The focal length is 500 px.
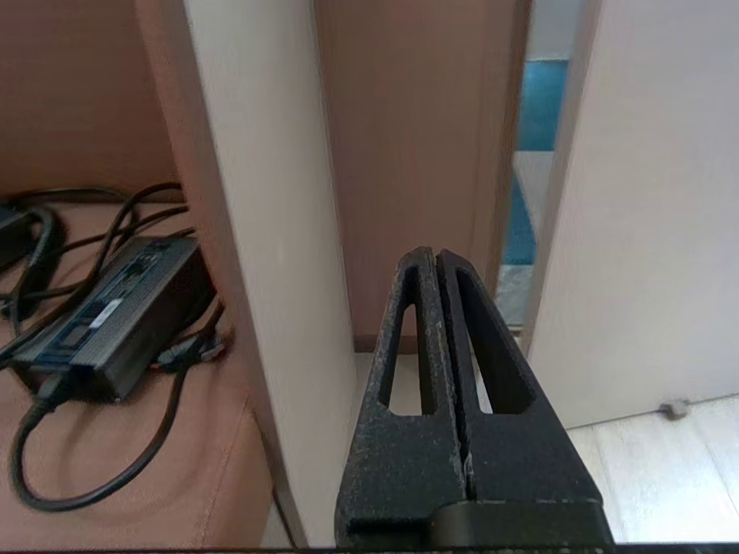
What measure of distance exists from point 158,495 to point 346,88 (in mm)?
578

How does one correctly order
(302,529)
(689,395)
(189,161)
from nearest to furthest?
(189,161) < (302,529) < (689,395)

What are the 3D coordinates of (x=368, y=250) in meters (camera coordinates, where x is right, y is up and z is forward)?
(-0.002, 0.049, 0.925)

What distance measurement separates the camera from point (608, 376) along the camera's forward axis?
0.792 meters

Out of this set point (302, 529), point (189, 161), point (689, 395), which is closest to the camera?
point (189, 161)

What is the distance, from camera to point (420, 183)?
33.15 inches

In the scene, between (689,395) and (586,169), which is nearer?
(586,169)

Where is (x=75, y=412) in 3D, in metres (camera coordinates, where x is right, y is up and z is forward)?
(-0.298, -0.137, 0.518)

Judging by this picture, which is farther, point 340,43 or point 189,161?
point 340,43

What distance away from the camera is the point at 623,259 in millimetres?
643

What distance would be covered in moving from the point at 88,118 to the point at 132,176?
0.328ft

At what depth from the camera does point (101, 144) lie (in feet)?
2.532

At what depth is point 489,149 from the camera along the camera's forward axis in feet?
2.626

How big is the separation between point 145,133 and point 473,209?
534mm

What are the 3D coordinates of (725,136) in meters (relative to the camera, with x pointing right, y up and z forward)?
(0.409, 0.162, 0.560)

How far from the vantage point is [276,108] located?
550 millimetres

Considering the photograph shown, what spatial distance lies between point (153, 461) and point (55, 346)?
171 millimetres

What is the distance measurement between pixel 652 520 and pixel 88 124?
1.043 meters

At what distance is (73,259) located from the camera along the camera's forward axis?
699 millimetres

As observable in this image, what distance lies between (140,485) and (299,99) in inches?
18.21

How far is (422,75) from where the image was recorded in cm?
73.5

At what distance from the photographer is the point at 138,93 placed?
0.718m
